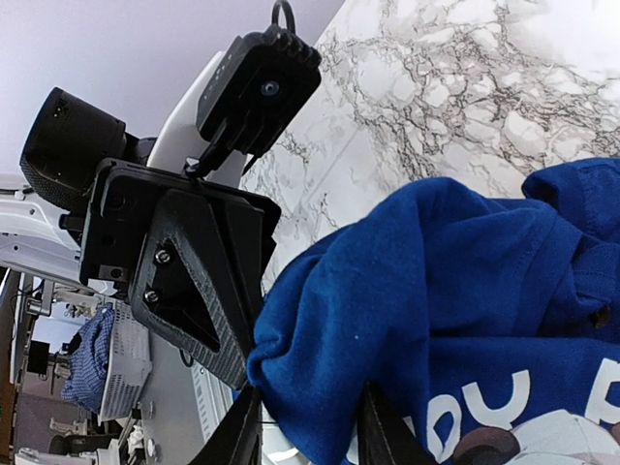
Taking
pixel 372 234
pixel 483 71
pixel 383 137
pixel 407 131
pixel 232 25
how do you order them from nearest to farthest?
pixel 372 234, pixel 483 71, pixel 407 131, pixel 383 137, pixel 232 25

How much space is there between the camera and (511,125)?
0.615 ft

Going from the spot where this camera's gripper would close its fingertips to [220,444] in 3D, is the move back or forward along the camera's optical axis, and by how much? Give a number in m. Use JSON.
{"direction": "back", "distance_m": 0.032}

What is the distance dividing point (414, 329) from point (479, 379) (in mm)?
46

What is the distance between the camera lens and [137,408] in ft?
2.303

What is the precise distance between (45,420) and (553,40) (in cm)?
361.5

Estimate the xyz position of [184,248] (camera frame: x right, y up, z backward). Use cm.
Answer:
(-4.4, -0.7, -12.1)

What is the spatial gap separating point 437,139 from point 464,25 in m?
0.119

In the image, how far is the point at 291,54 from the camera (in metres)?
0.113

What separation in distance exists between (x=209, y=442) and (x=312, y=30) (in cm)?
55.6

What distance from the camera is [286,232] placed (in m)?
0.374

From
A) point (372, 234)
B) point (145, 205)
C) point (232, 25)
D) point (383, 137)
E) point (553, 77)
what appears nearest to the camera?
point (372, 234)

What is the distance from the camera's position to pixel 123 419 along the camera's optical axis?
0.726 metres

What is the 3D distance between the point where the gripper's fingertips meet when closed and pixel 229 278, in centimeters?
5.0

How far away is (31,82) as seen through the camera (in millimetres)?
392

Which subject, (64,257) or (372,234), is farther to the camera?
(64,257)

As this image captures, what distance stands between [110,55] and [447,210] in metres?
0.551

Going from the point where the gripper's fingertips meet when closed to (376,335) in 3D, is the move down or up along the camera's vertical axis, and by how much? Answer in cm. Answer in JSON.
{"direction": "up", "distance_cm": 2.4}

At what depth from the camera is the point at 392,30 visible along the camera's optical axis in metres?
0.317

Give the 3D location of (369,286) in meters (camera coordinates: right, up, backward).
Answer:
(0.018, -0.015, -0.089)

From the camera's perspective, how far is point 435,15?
10.55 inches

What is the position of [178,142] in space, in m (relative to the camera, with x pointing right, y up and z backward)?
(-0.059, 0.041, -0.147)

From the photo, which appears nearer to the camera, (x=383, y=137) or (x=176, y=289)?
(x=176, y=289)

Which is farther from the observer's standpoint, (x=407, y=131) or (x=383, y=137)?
(x=383, y=137)

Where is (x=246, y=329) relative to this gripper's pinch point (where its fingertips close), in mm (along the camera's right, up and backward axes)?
(-20, 19, -13)

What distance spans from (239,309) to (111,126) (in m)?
0.150

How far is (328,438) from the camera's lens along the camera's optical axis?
8.1 cm
